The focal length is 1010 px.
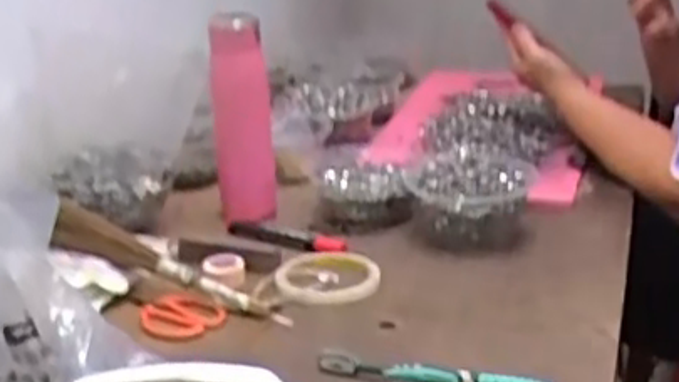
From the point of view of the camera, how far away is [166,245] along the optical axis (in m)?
0.967

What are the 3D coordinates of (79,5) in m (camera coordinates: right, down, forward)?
(-0.313, -0.223, 1.219)

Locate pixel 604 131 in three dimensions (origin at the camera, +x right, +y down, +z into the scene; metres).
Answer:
(0.320, -0.071, 1.234)

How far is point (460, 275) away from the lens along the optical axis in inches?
38.05

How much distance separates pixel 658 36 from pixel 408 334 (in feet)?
2.515

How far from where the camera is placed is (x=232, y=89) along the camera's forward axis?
1074mm

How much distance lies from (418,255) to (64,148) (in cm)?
37.2

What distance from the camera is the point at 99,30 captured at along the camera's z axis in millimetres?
1242

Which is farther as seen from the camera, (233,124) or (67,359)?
(233,124)

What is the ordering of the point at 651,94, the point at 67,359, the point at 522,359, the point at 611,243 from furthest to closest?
the point at 651,94 → the point at 611,243 → the point at 522,359 → the point at 67,359

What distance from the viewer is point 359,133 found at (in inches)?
54.94

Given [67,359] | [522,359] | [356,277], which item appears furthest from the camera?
[356,277]

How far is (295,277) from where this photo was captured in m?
0.947

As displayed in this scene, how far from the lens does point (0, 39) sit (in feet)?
3.306

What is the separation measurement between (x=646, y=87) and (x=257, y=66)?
0.772m

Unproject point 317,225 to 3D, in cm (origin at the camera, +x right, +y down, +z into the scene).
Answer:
(-2.3, 3.7, 106.9)

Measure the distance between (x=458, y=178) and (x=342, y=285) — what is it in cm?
17.5

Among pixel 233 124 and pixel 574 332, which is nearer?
pixel 574 332

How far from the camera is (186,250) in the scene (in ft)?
3.425

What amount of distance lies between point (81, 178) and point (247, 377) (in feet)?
1.482

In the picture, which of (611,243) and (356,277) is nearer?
(356,277)

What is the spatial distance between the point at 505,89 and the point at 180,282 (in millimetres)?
918

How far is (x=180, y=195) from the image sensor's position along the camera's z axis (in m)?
1.117
